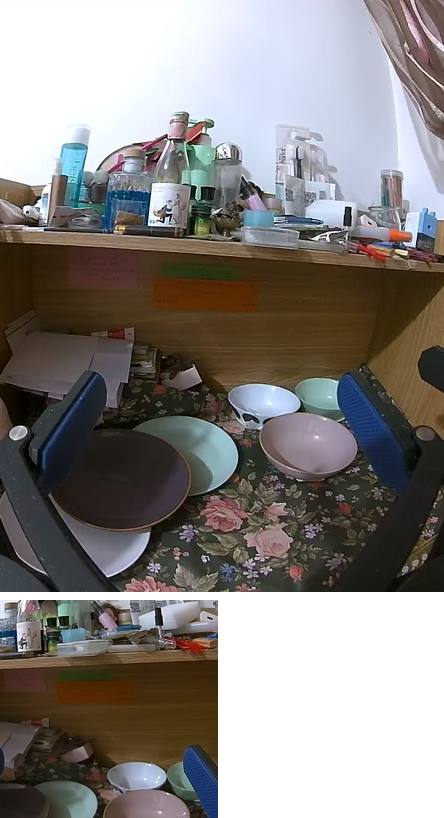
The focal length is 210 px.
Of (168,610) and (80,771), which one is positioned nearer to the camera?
(168,610)

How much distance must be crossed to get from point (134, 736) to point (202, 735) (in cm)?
18.7

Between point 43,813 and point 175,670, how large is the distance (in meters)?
0.436

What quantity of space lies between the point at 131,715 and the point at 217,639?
1.047 ft

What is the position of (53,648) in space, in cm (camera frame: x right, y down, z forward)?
(-10.0, -10.9, 36.5)

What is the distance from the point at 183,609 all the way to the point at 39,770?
1.544 feet

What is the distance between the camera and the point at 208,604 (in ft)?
1.451

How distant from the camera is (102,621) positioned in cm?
40.4

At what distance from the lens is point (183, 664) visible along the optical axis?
0.487 meters

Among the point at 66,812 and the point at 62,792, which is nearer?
the point at 66,812

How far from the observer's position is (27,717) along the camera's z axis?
2.011 ft

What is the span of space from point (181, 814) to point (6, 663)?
0.426 meters

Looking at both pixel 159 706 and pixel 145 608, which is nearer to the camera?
pixel 145 608

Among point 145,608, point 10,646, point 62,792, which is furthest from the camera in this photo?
point 62,792

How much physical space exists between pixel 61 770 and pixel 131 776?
184 mm

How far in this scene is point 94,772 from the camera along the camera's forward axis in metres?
0.528

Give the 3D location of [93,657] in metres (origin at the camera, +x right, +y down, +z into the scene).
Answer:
(-0.022, -0.074, 0.302)

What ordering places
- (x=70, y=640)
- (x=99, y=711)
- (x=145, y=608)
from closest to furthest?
1. (x=70, y=640)
2. (x=145, y=608)
3. (x=99, y=711)

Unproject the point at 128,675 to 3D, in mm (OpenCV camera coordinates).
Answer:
(48, -81, 521)

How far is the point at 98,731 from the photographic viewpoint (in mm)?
582

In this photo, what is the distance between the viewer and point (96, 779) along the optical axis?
1.745 feet

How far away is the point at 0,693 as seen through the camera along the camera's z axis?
0.606 meters

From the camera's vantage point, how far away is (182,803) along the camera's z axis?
0.374 meters
